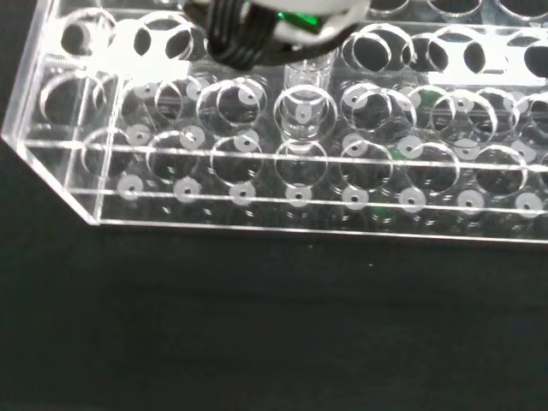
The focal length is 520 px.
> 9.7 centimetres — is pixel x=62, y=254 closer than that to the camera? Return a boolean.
False
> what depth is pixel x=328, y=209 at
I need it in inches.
I'd estimate 8.9 inches.
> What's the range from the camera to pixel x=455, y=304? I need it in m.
About 0.213 metres.
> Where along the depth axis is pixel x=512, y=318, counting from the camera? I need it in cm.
21.1 centimetres.
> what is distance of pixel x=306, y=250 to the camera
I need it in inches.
Roughly 8.7 inches from the viewpoint.
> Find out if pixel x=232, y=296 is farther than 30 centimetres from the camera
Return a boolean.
False
